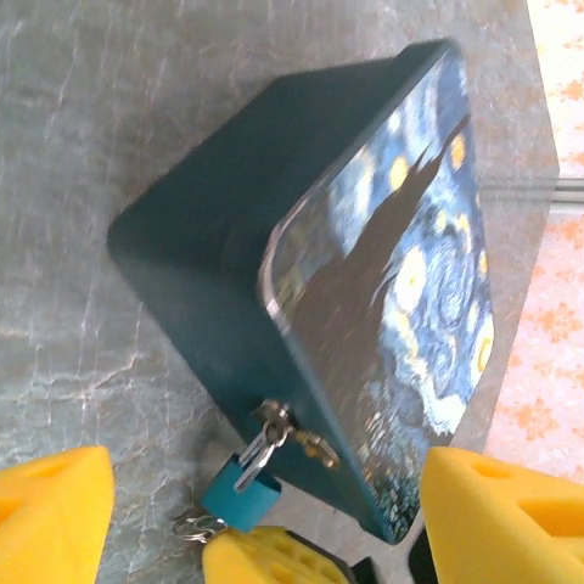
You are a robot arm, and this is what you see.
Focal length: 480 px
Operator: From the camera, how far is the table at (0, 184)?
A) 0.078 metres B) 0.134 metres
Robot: B
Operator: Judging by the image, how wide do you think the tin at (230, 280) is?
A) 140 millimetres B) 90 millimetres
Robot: A
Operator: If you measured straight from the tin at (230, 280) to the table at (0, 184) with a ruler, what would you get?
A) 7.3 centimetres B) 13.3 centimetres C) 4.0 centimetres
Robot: A
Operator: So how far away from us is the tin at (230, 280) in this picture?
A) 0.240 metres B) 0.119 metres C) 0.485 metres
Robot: B
